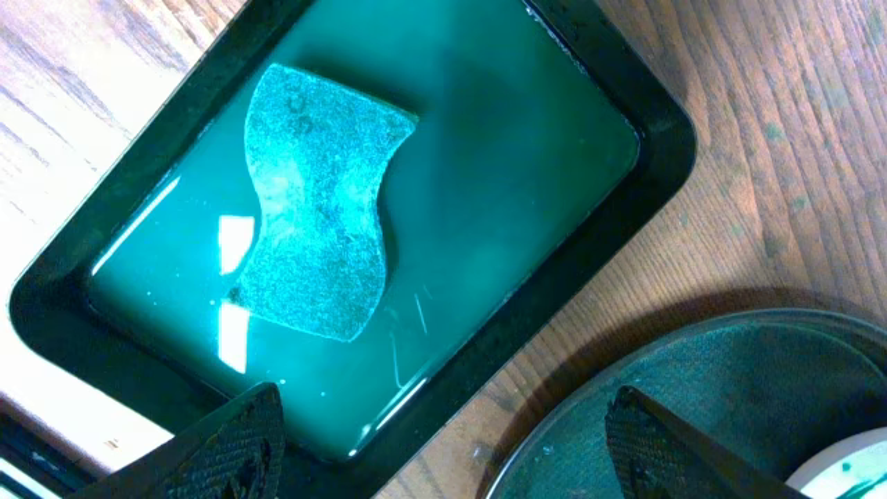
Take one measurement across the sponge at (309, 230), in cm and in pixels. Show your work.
Physical size ≈ 11.3 cm
Edge pixels: (291, 327), (338, 84)
Size in pixels = √((338 - 291)² + (327 - 84)²) = 248 px
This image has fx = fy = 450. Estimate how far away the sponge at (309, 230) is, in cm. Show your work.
Distance = focal length × physical size / size in pixels = 450 × 11.3 / 248 = 20.5 cm
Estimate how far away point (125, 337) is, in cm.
22.5
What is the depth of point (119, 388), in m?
0.202
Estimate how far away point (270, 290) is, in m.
0.207
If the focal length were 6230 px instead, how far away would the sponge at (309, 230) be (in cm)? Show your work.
Distance = focal length × physical size / size in pixels = 6230 × 11.3 / 248 = 283.9 cm
